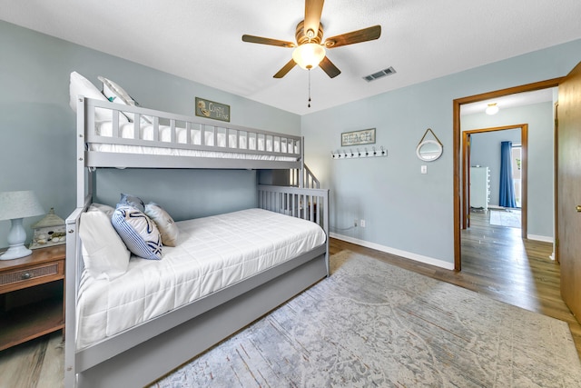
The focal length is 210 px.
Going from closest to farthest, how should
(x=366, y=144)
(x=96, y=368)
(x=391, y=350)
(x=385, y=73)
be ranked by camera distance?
(x=96, y=368) → (x=391, y=350) → (x=385, y=73) → (x=366, y=144)

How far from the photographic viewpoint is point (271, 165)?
2461mm

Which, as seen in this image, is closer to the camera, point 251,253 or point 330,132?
point 251,253

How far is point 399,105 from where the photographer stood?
3.00 meters

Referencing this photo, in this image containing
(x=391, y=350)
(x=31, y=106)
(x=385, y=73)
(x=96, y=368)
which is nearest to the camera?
(x=96, y=368)

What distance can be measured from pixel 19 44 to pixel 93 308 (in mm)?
2368

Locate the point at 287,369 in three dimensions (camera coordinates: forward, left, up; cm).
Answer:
(128, 2, -108)

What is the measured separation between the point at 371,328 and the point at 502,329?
0.98m

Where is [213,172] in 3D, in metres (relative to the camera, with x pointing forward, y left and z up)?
(2.91, 1.07, 0.30)

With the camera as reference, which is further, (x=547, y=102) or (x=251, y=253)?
(x=547, y=102)

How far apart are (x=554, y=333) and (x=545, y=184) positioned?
3425 millimetres

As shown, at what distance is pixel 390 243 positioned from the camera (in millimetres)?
3176

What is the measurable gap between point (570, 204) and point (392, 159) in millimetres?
1712

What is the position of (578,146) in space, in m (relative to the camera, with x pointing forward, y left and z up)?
(1.57, -2.17, 0.36)

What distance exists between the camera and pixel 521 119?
152 inches

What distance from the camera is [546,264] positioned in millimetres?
2646

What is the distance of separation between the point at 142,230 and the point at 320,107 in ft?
11.4

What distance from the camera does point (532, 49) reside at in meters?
2.06

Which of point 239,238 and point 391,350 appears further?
point 239,238

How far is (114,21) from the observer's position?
172 cm

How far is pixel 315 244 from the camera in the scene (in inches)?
85.0

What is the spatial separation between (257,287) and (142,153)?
1.37 meters

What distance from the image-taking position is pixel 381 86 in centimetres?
294
